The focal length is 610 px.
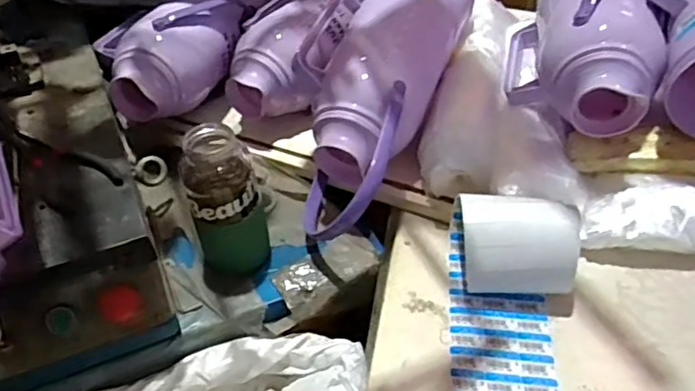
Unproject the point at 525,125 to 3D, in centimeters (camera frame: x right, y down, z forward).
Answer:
(23.7, -9.3, 82.8)

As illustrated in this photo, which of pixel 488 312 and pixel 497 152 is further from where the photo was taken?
pixel 497 152

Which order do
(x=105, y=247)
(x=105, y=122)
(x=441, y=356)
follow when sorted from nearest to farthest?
(x=105, y=247) → (x=441, y=356) → (x=105, y=122)

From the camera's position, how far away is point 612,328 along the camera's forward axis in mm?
705

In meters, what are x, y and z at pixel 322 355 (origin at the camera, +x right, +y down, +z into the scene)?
(-0.031, 0.195, 0.735)

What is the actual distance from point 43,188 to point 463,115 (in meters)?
0.529

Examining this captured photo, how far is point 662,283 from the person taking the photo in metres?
0.753

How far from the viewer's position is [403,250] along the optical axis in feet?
2.511

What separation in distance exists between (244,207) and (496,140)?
13.42 inches

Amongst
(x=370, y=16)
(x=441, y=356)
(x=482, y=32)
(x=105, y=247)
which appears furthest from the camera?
(x=482, y=32)

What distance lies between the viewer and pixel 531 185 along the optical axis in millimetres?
748

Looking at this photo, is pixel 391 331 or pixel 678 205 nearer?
pixel 391 331

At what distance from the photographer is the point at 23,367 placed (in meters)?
0.634

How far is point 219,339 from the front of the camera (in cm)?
71.5

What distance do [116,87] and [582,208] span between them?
64.9cm

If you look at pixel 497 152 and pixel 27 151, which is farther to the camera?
pixel 497 152

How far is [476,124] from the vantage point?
2.696 feet

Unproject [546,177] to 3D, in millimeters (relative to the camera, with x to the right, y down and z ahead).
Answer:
(240, -22, 754)

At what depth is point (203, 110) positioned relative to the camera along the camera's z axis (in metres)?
0.951

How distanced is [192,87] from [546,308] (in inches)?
22.54

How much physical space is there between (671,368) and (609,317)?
0.081 meters

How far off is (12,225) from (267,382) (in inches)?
15.80

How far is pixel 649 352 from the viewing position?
67.4 cm
